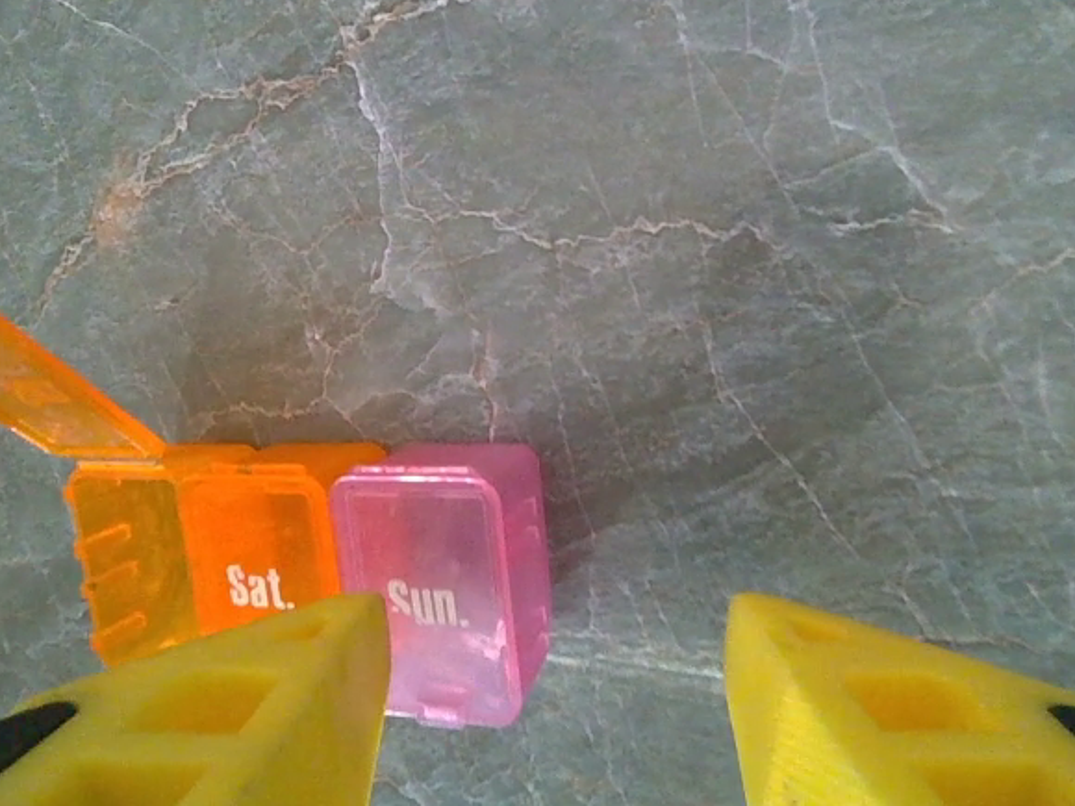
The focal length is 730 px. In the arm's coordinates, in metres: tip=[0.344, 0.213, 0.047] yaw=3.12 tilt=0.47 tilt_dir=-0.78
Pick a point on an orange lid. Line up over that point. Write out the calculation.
Orange lid: pixel (39, 390)
Going straight down, the gripper lands at: (619, 544)
Offset right in the image ≈ -0.078 m
Offset up in the image ≈ 0.027 m
Image right, in the arm's axes = (cos(yaw), sin(yaw)) = (cos(3.12), sin(3.12)) = (-1.000, 0.022)
Image up, in the arm's axes = (-sin(yaw), cos(yaw)) = (-0.022, -1.000)
Move = offset right × image right + offset up × image up = -0.078 × (-1.000, 0.022) + 0.027 × (-0.022, -1.000) = (0.077, -0.029) m
Goal = tip + move = (0.344, 0.213) + (0.077, -0.029) = (0.421, 0.184) m
Length of the move = √(0.077² + (-0.029)²) = 0.082 m
Lined up to begin with (within 0.02 m)? 0.082 ≥ 0.02, so no
